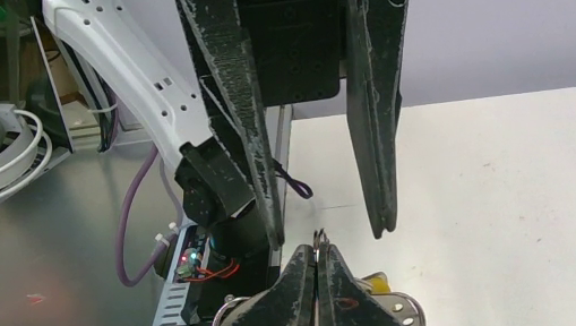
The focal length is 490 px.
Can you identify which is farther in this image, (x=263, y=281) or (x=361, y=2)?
(x=263, y=281)

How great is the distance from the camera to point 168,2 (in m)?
0.707

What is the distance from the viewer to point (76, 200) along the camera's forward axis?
2.257ft

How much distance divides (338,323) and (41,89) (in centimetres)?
79.8

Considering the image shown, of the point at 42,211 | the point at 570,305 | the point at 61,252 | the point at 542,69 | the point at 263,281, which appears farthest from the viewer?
the point at 542,69

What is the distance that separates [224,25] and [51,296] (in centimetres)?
49.8

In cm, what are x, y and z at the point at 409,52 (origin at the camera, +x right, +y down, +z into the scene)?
(18.2, -16.4, 73.1)

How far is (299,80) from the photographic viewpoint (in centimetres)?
21.2

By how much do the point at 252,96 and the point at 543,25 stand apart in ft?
2.210

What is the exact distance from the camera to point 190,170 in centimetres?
46.6

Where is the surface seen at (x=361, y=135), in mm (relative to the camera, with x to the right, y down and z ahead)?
(27, -10, 176)

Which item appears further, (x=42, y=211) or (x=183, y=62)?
(x=183, y=62)

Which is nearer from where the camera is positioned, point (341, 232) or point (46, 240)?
point (341, 232)

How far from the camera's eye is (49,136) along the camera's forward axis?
2.557ft

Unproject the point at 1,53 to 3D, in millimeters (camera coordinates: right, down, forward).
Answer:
(-429, -163, 775)

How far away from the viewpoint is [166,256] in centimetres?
56.9

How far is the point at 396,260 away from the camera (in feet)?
1.621

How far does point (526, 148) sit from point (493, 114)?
8.7 cm

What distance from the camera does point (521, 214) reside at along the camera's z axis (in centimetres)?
51.1

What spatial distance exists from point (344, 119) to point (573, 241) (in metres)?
0.359

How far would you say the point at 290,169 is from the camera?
65.4 centimetres

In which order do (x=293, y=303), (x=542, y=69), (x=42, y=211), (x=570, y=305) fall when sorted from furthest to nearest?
(x=542, y=69) → (x=42, y=211) → (x=570, y=305) → (x=293, y=303)

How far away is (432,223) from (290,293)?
1.504ft
